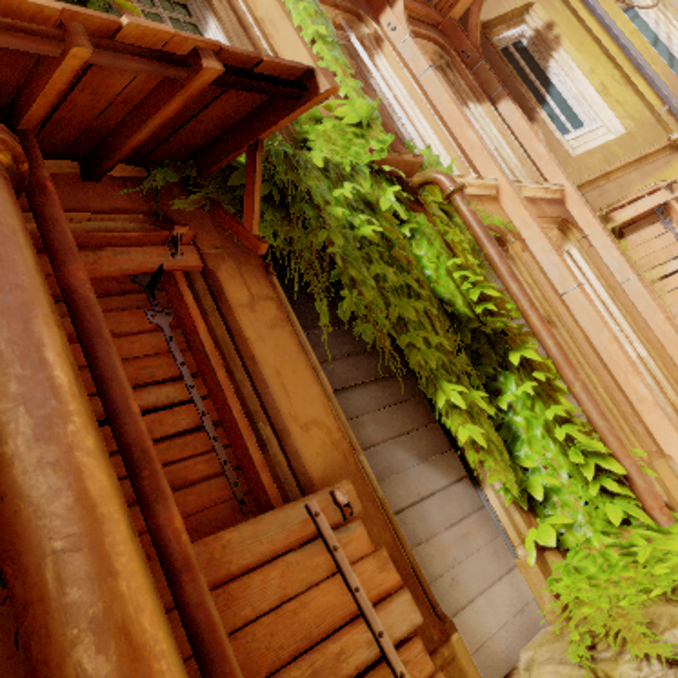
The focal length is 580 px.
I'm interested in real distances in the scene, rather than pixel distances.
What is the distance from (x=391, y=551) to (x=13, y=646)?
256cm

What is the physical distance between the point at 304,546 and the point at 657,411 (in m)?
5.69

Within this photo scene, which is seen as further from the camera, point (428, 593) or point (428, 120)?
point (428, 120)

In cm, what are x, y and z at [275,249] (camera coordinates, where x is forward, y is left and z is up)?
(478, 55, 73)

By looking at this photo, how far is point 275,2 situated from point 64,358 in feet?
19.9

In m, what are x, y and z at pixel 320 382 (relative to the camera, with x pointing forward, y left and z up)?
(4.75, 0.18, -0.36)

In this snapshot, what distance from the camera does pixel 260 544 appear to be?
342cm

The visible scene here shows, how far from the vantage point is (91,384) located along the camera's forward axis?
3.49 m

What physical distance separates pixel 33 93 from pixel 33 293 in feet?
3.86

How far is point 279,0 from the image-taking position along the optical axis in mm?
6853

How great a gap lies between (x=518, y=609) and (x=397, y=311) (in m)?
2.65

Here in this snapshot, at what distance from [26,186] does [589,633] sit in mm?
4669

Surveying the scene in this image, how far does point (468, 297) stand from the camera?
5.93 metres

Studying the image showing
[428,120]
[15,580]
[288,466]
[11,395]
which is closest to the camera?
[15,580]

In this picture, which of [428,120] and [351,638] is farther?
[428,120]

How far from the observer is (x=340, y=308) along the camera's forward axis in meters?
4.87

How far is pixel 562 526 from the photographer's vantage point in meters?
5.27

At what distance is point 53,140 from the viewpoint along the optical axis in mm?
3605

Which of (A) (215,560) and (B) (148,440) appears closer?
(B) (148,440)

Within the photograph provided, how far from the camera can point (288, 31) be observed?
6771 millimetres

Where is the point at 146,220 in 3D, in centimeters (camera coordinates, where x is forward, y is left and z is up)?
(432, 150, 91)

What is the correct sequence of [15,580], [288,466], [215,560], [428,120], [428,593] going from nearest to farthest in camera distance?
1. [15,580]
2. [215,560]
3. [288,466]
4. [428,593]
5. [428,120]

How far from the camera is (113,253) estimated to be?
378 centimetres
